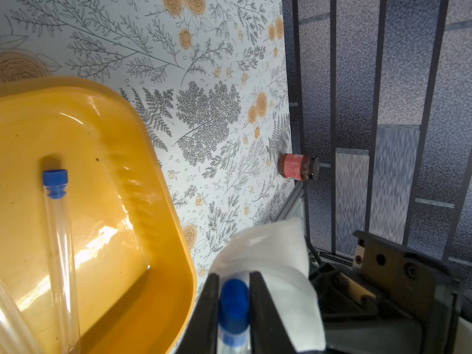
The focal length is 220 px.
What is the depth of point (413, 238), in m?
0.580
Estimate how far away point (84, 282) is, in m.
0.206
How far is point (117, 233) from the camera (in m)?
0.228
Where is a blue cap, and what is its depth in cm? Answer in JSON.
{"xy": [235, 296], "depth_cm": 8.5}
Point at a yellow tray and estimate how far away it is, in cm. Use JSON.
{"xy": [0, 132], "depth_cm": 15.3}
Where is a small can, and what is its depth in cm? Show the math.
Pixel: (298, 167)
Opposite edges: (277, 166), (319, 168)
Span in pixels = √((319 - 277)² + (168 - 166)²) = 42 px
Physical span ≈ 9.3 cm
Distance from the camera = focal length × physical span / span in pixels = 220 × 9.3 / 42 = 48.7 cm
